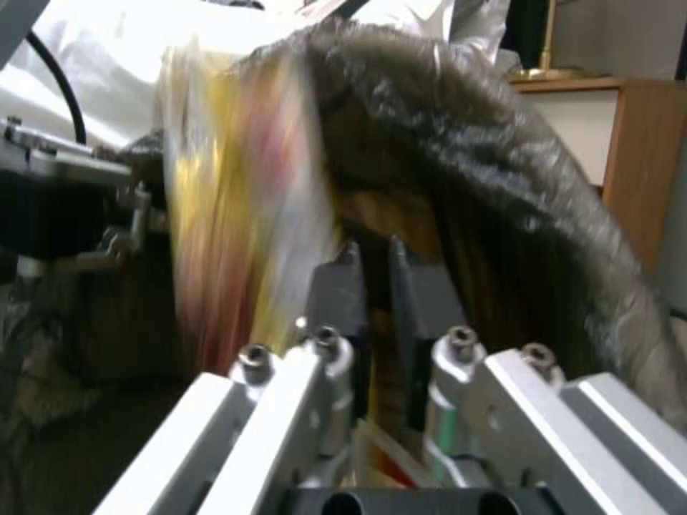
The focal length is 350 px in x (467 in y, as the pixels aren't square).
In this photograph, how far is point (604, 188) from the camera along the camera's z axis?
2.553 ft

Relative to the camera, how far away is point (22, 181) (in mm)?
163

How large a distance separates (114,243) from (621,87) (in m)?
0.904

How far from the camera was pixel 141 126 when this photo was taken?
595mm

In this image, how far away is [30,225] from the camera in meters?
0.166

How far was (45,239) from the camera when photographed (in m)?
0.170

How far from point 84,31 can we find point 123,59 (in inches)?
2.63

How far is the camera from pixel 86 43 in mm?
561

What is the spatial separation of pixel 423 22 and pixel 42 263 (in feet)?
2.731

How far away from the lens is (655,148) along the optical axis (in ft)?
2.749

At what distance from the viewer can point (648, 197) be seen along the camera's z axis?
0.878 meters

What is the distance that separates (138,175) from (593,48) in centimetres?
128.4

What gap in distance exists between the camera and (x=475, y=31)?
1043 millimetres

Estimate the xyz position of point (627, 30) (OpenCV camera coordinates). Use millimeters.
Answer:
(784, -476, 962)

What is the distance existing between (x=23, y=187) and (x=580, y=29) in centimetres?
135.0

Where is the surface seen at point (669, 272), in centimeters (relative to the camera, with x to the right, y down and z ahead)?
(92.7, 2.9, 98.9)

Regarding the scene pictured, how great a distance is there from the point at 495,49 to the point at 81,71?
1023mm

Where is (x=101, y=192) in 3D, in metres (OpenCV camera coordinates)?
(-0.134, -0.027, 0.190)
